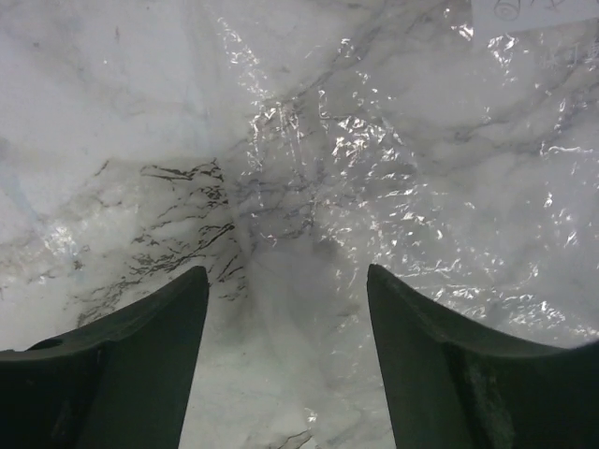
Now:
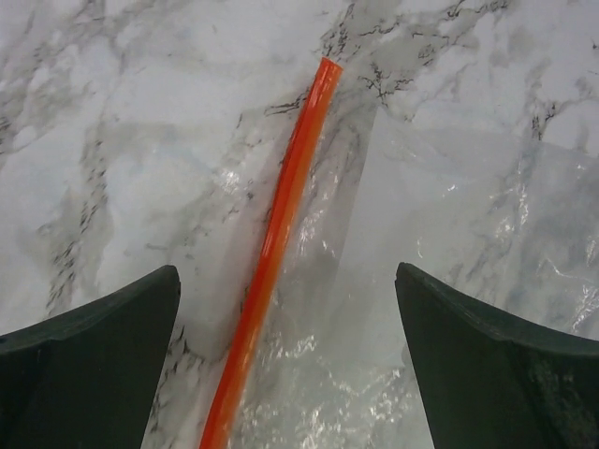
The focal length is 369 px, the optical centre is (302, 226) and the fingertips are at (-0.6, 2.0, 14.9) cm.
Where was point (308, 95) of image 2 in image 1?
[211, 170]
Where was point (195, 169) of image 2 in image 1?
[14, 207]
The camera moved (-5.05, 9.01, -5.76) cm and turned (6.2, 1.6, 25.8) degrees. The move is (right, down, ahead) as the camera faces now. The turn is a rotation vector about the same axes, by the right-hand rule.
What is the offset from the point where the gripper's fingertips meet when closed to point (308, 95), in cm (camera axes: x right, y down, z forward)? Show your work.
Match in image 1: (211, 170)
Lens distortion: small
Corrected for the turn = (211, 170) rotated by (-6.2, -1.6, -25.8) degrees = (194, 256)
Parallax in y = 256 - 95 = 161 px
Pixels from centre = 256 - 226 = 30 px
Depth = (focal length * move down - pixels from centre * move ahead) / parallax = (369 * 9.01 - 30 * (-5.76)) / 161 = (3324.69 - (-172.8)) / 161 = 3497.49 / 161 = 21.7 cm
Right of the camera = (x - centre x) * depth / focal length = (308 - 302) * 21.7 / 369 = 0.4 cm
Down from the camera = (y - centre y) * depth / focal length = (95 - 226) * 21.7 / 369 = -7.7 cm
Offset = (right, down, depth) - fingertips = (0.4, -7.7, 21.7) - (-0.6, 2.0, 14.9) = (1.0, -9.7, 6.8) cm
Between the fingers? no
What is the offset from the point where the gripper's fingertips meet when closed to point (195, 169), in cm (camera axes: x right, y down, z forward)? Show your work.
Match in image 1: (14, 207)
Lens distortion: small
Corrected for the turn = (14, 207) rotated by (-6.2, -1.6, -25.8) degrees = (22, 381)
Parallax in y = 381 - 169 = 212 px
Pixels from centre = 381 - 226 = 155 px
Depth = (focal length * move down - pixels from centre * move ahead) / parallax = (369 * 9.01 - 155 * (-5.76)) / 212 = (3324.69 - (-892.8)) / 212 = 4217.49 / 212 = 19.9 cm
Right of the camera = (x - centre x) * depth / focal length = (195 - 302) * 19.9 / 369 = -5.8 cm
Down from the camera = (y - centre y) * depth / focal length = (169 - 226) * 19.9 / 369 = -3.1 cm
Offset = (right, down, depth) - fingertips = (-5.8, -3.1, 19.9) - (-0.6, 2.0, 14.9) = (-5.2, -5.1, 5.0) cm
Between the fingers? no
